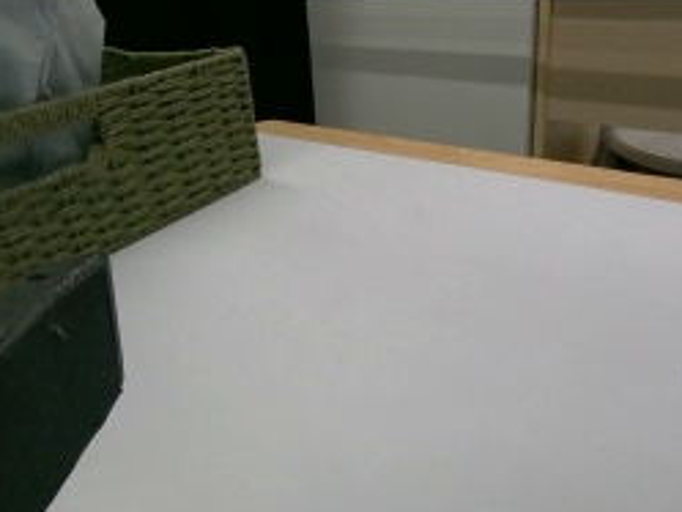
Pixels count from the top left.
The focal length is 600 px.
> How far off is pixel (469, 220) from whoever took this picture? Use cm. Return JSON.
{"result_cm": 44.1}
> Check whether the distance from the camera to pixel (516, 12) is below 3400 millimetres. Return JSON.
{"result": true}
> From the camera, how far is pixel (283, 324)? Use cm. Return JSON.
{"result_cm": 35.0}
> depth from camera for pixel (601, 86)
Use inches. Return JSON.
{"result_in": 55.6}
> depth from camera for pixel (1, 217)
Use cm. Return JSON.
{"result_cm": 38.4}
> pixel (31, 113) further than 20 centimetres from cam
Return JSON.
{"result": true}
